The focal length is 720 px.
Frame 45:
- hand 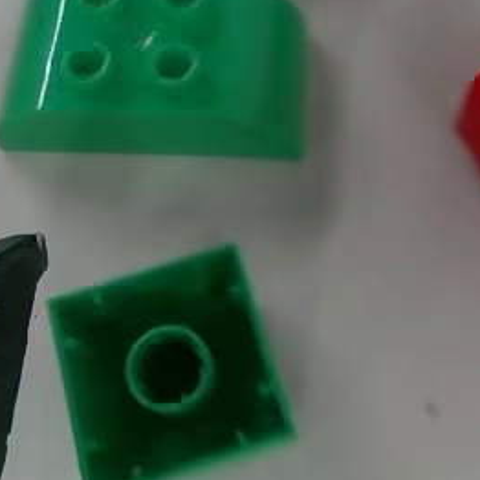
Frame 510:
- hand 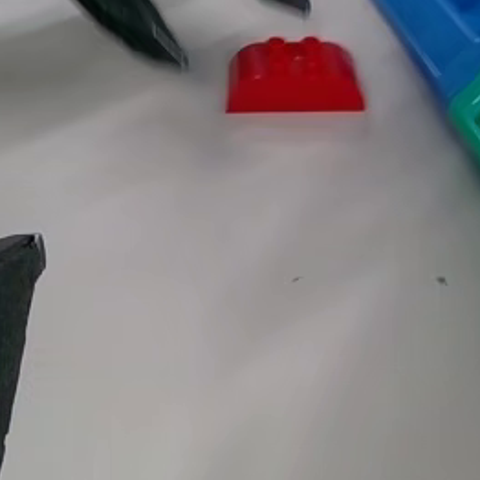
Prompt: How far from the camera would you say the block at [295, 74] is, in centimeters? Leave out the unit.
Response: 32.0

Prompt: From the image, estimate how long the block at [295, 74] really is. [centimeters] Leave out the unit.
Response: 5.8

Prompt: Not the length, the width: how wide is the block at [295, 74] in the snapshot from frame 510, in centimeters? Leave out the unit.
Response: 3.2

